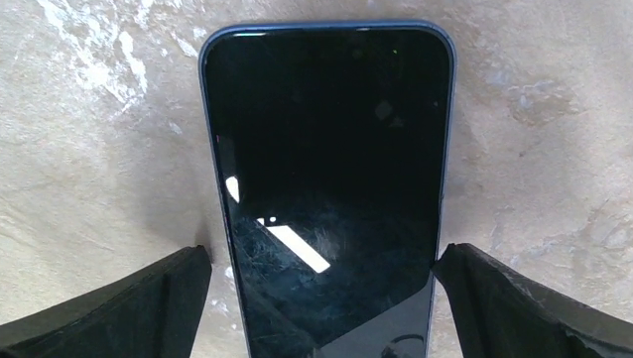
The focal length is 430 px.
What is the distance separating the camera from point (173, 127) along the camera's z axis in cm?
13.4

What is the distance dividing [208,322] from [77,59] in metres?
0.103

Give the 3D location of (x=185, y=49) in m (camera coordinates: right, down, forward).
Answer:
(-0.037, -0.037, 0.124)

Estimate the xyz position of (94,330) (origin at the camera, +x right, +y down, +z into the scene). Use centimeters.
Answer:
(-4.3, 3.0, 8.6)

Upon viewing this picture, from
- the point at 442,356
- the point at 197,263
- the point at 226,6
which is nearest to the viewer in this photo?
the point at 226,6

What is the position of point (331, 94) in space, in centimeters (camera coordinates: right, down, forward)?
(0.5, -2.4, 12.4)

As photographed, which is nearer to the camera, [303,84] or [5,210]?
[303,84]

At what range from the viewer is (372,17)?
121 millimetres

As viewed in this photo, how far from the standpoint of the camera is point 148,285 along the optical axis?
108 millimetres

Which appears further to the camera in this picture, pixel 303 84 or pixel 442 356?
pixel 442 356

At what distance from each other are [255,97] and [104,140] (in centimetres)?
5.0

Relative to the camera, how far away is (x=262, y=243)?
0.145 meters

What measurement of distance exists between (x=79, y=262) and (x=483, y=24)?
0.508ft

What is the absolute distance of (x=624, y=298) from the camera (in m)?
0.168

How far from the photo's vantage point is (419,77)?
0.121 metres

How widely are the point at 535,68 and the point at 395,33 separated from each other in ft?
0.158

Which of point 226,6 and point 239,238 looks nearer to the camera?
point 226,6

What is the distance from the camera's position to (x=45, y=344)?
7.4 centimetres

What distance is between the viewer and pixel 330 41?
117 millimetres

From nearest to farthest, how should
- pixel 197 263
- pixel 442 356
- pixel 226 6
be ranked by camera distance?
pixel 226 6
pixel 197 263
pixel 442 356

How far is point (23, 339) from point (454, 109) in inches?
4.73

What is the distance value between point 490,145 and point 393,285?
0.198ft

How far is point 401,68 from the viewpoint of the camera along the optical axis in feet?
0.394
